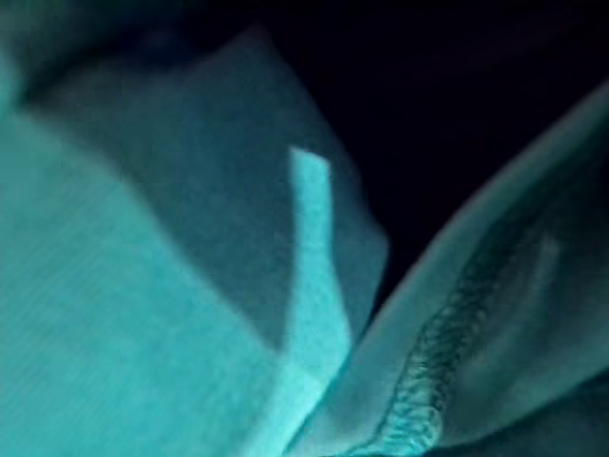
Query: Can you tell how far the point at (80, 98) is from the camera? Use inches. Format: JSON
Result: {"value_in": 2.3}
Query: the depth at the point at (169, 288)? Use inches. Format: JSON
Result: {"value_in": 2.5}
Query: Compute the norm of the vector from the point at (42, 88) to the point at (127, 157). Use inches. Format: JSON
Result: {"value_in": 0.7}
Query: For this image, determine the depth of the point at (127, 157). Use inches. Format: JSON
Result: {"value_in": 2.5}
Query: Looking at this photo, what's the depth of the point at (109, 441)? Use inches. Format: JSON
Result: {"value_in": 2.2}
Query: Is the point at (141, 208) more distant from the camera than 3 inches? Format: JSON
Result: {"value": false}
